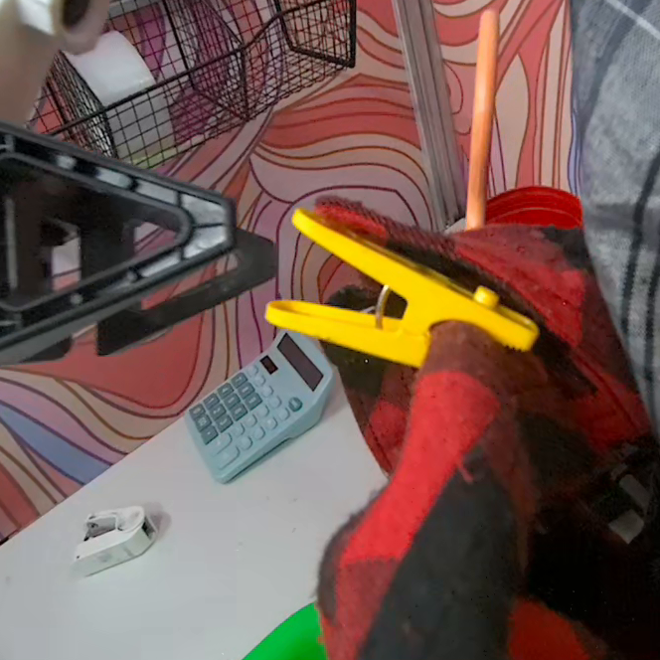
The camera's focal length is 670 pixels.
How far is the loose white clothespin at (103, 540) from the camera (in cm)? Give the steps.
Actual size ≈ 6.8 cm
Edges: (74, 552), (153, 521)
Size in pixels = √((153 - 74)² + (552 - 521)²) = 85 px
Depth = focal length × actual size / size in pixels = 670 × 6.8 / 85 = 53.6 cm
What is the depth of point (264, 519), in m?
0.58
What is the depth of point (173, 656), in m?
0.49
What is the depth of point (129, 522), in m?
0.57
